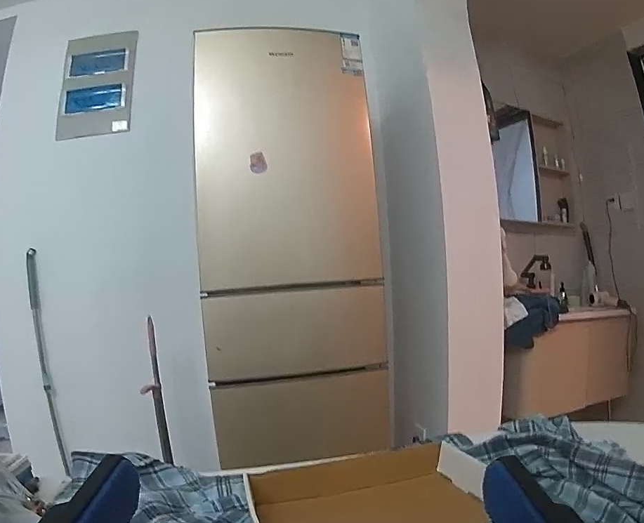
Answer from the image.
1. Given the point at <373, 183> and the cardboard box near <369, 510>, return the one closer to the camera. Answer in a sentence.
I'd say the cardboard box near <369, 510>.
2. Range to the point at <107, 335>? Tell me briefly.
Estimated at 153 cm.
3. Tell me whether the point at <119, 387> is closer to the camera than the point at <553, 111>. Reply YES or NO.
YES.
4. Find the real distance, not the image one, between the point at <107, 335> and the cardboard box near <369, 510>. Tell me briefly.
Somewhere around 145 cm.
